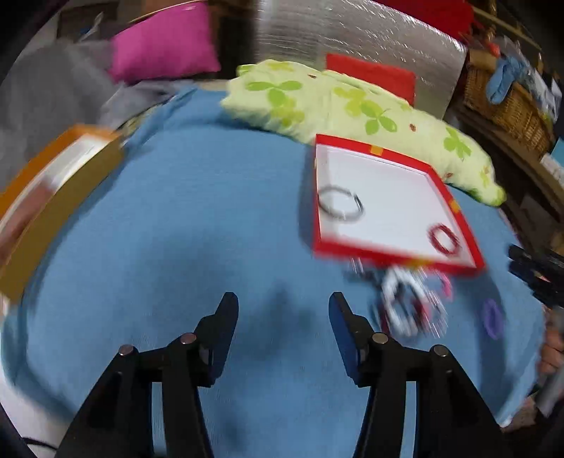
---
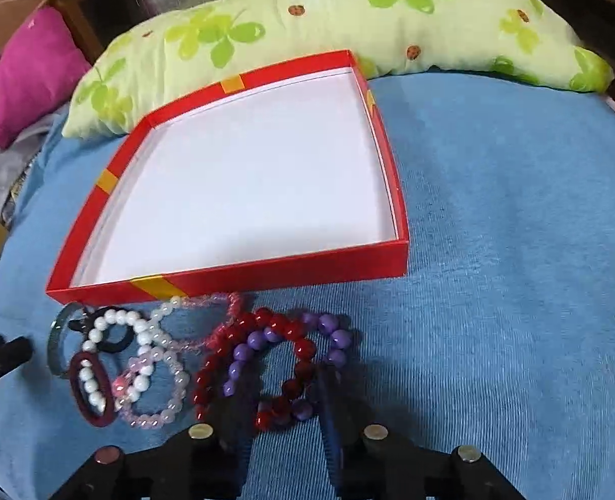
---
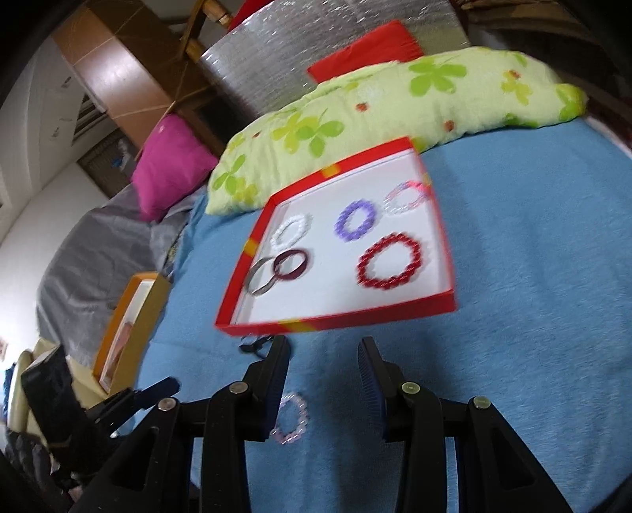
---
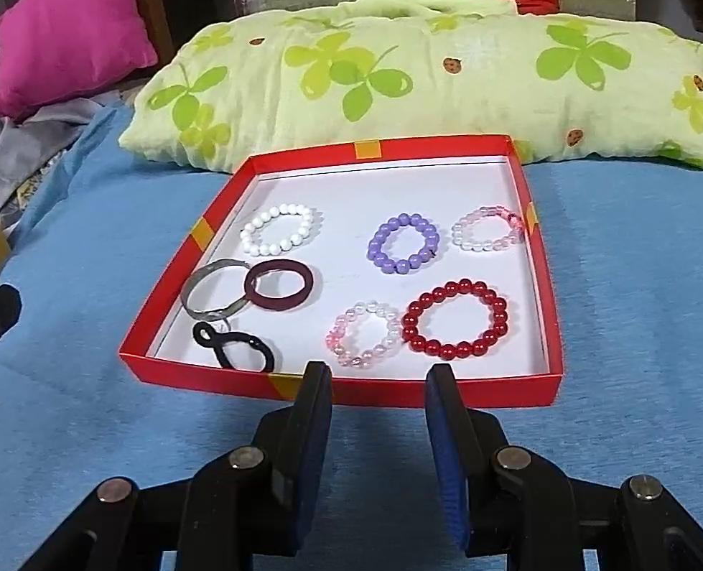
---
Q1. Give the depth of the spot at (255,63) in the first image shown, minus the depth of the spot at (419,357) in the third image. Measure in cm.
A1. 58.7cm

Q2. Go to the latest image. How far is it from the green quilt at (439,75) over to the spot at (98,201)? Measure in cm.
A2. about 46.1cm

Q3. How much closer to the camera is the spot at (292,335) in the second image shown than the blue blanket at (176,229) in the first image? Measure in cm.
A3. 8.3cm

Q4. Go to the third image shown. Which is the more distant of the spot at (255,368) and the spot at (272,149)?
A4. the spot at (272,149)

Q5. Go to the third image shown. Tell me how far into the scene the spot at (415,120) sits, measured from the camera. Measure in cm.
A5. about 27.9cm

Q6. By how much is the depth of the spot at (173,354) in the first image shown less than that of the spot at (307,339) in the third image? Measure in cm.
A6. 16.4cm

